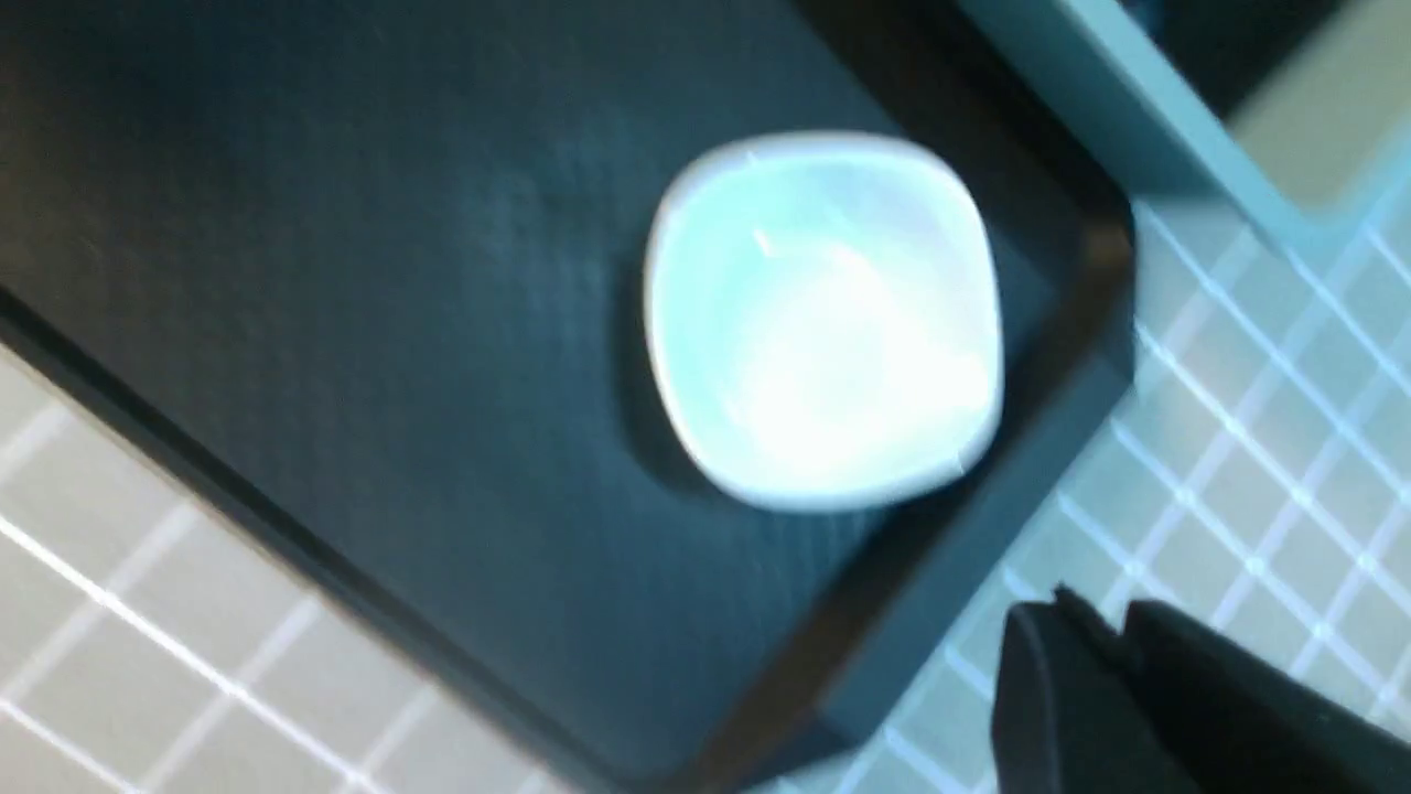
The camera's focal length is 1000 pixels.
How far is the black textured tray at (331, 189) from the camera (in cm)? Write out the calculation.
Actual size ≈ 35.1 cm
Edges: (76, 394), (1119, 394)
Apparent size = 1119 - 76 = 1043 px
Depth = focal length × actual size / apparent size = 1000 × 35.1 / 1043 = 33.7 cm
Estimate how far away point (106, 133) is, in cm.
30.8
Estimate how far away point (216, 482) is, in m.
0.311
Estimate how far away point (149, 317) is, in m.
0.308
